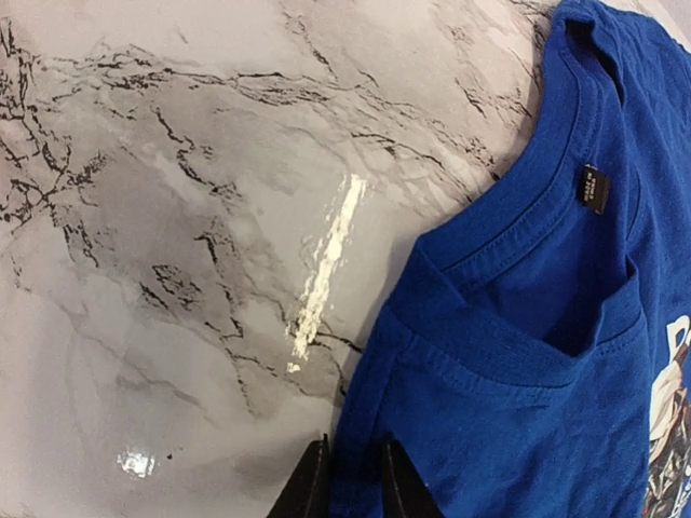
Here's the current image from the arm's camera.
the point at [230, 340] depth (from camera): 8.9 centimetres.
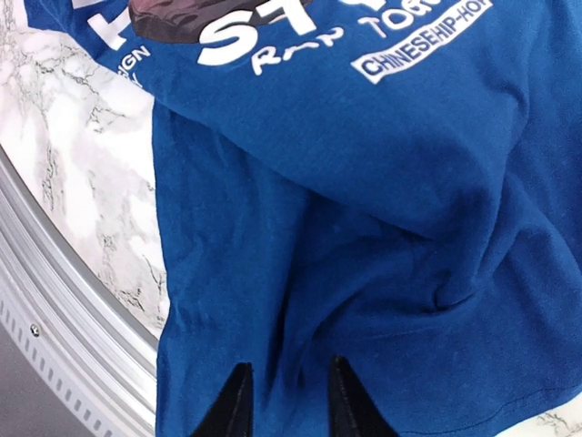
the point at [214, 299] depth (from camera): 13.2 centimetres.
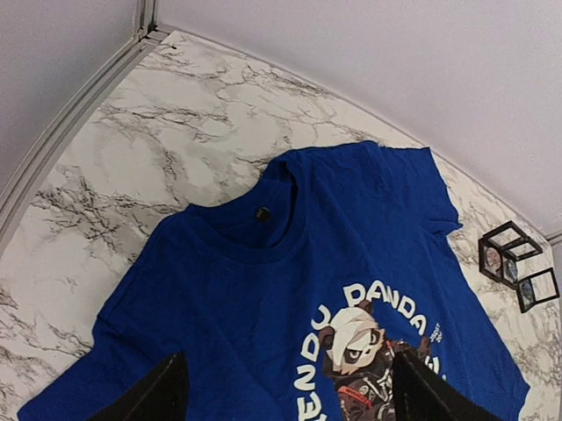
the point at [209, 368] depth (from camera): 24.1 centimetres.
